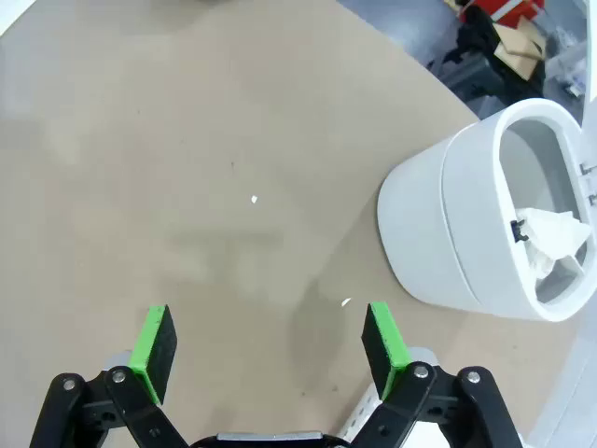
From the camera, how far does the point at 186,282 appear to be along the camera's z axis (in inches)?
9.17

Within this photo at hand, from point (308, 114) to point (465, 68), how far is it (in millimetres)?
1094

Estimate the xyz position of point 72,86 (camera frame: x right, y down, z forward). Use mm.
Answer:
(-190, -122, 221)

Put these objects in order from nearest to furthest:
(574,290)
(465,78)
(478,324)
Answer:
(574,290), (478,324), (465,78)

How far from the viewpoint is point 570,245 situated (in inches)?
6.75

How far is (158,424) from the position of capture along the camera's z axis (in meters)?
0.072

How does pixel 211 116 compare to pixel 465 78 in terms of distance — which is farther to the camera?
pixel 465 78

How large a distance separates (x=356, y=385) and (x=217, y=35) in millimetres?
317

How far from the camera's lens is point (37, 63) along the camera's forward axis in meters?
0.212

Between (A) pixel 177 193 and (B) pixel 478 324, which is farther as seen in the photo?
(B) pixel 478 324

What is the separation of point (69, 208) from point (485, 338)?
386 mm

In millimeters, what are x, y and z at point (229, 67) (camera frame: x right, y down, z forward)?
(-57, -135, 254)

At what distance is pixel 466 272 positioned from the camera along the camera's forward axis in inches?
7.20

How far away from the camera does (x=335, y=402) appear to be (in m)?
0.250

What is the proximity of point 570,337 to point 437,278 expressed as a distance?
1.008ft

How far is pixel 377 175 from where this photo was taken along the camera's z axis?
275mm

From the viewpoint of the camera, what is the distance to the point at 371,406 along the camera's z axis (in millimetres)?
238

